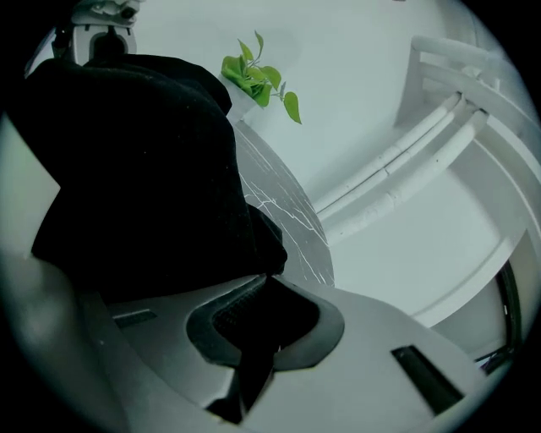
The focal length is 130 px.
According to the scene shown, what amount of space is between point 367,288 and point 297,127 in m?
0.93

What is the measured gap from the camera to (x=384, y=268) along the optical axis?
1.577 feet

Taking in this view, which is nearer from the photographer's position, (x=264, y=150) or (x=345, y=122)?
(x=264, y=150)

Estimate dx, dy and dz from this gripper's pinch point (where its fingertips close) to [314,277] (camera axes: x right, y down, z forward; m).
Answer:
(0.081, 0.054, 0.088)

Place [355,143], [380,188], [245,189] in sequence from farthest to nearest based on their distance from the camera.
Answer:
[355,143], [380,188], [245,189]

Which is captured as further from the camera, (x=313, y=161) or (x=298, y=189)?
(x=313, y=161)

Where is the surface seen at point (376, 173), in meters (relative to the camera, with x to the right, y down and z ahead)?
(0.512, -0.194, 0.498)

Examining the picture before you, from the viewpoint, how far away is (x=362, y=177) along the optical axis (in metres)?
0.54

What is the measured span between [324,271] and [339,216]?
429 millimetres

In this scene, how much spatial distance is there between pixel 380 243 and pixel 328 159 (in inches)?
24.29

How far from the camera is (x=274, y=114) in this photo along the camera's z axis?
53.3cm

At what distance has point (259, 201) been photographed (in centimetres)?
19.9

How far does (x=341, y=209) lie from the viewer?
1.959ft

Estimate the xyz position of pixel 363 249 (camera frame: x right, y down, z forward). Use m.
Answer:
(0.472, 0.179, 0.558)

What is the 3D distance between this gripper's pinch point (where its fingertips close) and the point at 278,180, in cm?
27.9

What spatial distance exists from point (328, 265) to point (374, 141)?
1.01 meters

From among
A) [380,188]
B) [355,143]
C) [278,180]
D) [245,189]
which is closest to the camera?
[245,189]

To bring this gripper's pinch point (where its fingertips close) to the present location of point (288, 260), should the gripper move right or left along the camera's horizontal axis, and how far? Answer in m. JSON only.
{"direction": "right", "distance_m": 0.032}

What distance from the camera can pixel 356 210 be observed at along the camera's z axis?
1.730 feet

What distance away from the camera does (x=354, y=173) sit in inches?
22.49

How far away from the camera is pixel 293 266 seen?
17.0 cm

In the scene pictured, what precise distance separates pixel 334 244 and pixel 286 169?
423 mm

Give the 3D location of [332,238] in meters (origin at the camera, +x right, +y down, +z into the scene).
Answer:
(0.295, 0.118, 0.566)

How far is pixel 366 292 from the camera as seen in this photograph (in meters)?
0.51

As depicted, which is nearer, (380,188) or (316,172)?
(380,188)

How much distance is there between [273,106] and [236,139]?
0.40 meters

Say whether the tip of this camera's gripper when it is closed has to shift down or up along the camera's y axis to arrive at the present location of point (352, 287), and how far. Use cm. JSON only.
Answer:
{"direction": "down", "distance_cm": 34.2}
